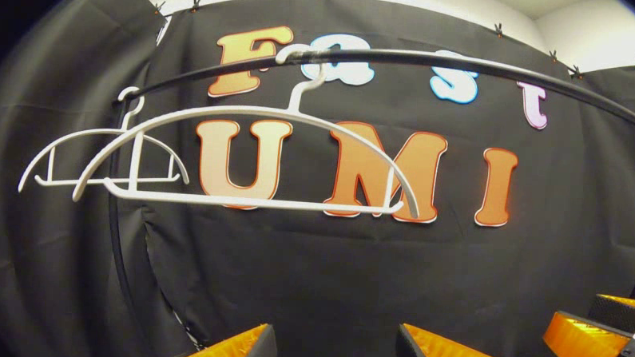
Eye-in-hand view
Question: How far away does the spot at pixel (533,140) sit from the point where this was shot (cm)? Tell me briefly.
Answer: Relative to the camera, the spot at pixel (533,140) sits at a depth of 65.7 cm.

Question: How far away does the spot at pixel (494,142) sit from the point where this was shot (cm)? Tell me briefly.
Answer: Relative to the camera, the spot at pixel (494,142) sits at a depth of 68.3 cm.

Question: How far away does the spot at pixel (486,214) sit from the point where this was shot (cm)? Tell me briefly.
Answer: Relative to the camera, the spot at pixel (486,214) sits at a depth of 69.4 cm.

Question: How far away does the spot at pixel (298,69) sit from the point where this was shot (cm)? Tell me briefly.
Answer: Relative to the camera, the spot at pixel (298,69) sits at a depth of 73.2 cm.

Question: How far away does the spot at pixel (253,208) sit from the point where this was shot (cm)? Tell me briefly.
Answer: Relative to the camera, the spot at pixel (253,208) sits at a depth of 75.8 cm.

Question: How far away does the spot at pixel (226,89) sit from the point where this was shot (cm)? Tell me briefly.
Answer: Relative to the camera, the spot at pixel (226,89) sits at a depth of 74.3 cm.

